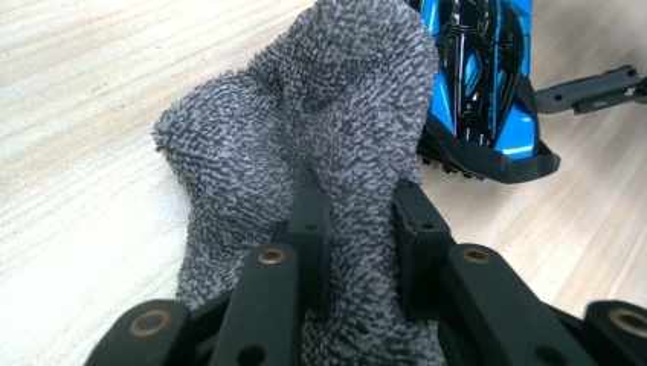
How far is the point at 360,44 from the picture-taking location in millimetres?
85

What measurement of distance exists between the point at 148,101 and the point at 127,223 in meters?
0.048

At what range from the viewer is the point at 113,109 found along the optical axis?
12.3 cm

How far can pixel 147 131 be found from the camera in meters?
0.125

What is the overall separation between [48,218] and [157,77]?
0.210 ft

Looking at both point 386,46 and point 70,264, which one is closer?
point 386,46

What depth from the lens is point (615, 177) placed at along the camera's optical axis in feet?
0.635

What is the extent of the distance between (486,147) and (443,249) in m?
0.075

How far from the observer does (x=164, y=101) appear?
0.425ft

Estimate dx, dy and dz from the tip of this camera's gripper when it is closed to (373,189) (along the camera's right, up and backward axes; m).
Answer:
(0.002, 0.005, 0.029)

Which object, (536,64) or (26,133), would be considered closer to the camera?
(26,133)

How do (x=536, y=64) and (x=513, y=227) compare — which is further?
(x=536, y=64)

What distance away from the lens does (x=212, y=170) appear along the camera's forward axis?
9.1 cm

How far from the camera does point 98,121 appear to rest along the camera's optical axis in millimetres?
121

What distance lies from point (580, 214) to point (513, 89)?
0.285 ft

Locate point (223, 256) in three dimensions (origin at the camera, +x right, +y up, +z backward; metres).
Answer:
(-0.028, -0.021, -0.093)

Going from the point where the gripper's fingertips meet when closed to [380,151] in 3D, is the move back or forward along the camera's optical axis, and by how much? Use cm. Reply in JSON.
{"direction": "back", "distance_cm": 2.8}

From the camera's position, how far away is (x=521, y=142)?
0.139 metres

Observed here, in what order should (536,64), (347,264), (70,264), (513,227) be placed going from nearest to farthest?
(347,264)
(70,264)
(513,227)
(536,64)

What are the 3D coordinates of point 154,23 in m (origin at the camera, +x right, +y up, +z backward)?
(-0.070, 0.067, -0.137)

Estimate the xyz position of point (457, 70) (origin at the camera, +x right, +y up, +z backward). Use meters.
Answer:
(0.057, 0.047, -0.138)

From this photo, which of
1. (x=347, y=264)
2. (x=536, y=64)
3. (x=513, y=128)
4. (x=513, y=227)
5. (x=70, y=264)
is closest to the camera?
(x=347, y=264)

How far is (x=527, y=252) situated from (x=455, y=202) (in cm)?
4.5

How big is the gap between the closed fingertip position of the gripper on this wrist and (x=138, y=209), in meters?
0.076

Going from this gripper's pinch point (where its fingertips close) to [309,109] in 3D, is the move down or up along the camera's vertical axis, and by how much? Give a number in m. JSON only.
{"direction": "up", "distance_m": 0.028}

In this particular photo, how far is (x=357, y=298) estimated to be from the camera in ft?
0.251
